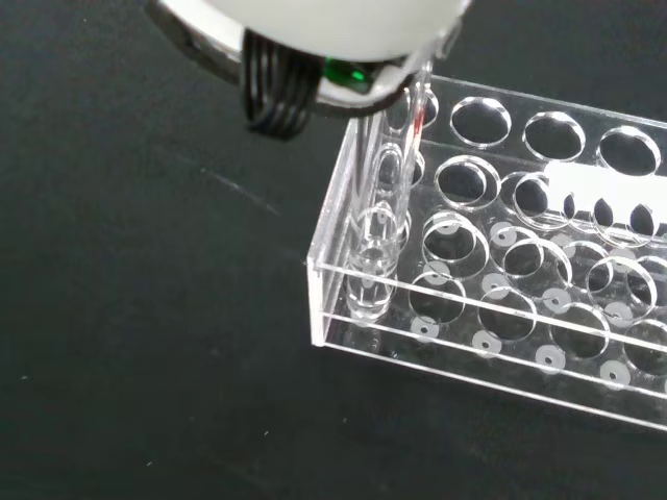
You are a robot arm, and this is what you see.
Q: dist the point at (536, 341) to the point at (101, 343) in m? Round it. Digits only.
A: 0.17
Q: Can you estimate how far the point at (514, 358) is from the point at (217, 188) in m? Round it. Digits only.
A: 0.14
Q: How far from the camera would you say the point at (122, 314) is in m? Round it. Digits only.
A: 0.25
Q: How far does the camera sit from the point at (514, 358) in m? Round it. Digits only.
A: 0.24
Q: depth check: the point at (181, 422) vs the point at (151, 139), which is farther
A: point at (151, 139)
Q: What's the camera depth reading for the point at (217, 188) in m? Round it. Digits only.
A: 0.28
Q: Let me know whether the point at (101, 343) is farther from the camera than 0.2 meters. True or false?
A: true
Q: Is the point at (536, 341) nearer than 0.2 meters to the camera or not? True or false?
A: false
